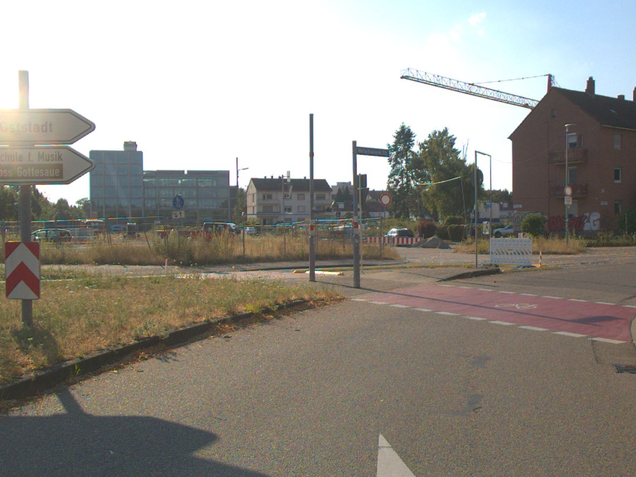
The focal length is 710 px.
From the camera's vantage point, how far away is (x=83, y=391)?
6.81 meters

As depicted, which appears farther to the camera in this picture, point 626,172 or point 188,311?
point 626,172

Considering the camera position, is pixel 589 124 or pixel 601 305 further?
pixel 589 124

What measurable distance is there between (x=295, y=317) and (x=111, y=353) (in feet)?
14.2

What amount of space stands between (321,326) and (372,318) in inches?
47.7

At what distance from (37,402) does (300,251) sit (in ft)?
83.4

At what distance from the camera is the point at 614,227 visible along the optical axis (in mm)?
59027

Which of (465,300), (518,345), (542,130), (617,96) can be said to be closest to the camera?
(518,345)

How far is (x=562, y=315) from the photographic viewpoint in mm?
11817

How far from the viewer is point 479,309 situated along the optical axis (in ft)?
41.8

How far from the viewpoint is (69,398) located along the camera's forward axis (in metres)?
6.52

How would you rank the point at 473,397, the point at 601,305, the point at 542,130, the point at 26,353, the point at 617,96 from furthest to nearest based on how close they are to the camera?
the point at 617,96 → the point at 542,130 → the point at 601,305 → the point at 26,353 → the point at 473,397

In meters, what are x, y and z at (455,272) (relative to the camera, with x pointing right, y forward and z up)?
(4.10, 20.81, -0.98)

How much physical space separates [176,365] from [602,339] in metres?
5.56

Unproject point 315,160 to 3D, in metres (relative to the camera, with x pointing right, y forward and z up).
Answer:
(-0.07, 20.63, 2.16)

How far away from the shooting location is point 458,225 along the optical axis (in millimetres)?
69517

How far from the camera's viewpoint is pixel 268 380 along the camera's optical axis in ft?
23.4

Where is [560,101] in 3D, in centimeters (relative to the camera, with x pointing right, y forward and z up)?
(2132, 6074, 1150)

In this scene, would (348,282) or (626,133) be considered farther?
(626,133)

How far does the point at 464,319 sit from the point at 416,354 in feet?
11.0

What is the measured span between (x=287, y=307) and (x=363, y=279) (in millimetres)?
7231

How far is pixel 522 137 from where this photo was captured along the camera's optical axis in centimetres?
6428

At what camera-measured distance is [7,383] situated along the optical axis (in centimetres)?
652
